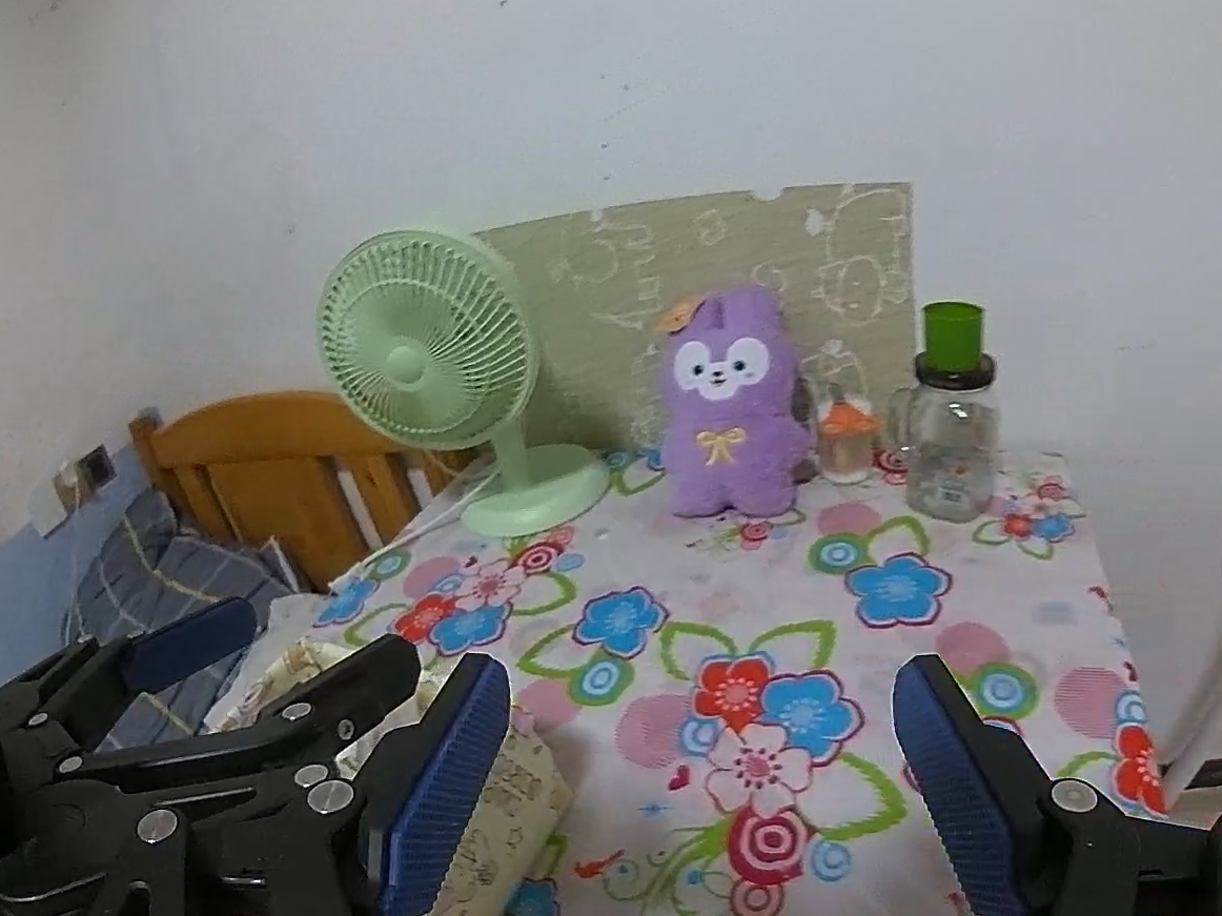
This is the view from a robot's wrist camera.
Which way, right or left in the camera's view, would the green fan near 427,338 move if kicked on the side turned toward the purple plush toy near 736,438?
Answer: Left.
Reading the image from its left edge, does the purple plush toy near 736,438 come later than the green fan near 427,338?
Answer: Yes.
